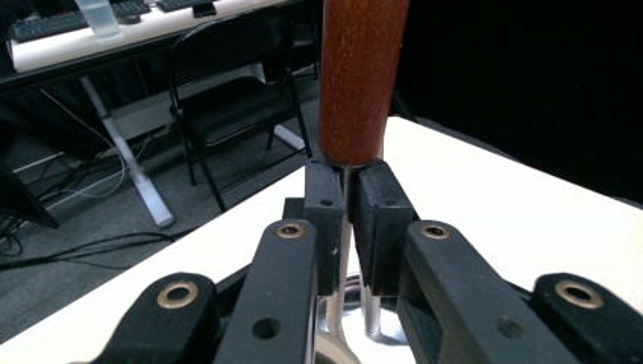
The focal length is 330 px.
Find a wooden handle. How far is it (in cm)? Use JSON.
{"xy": [363, 21], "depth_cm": 7.6}
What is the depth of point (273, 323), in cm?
5.2
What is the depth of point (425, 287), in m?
0.066
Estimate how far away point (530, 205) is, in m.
0.442
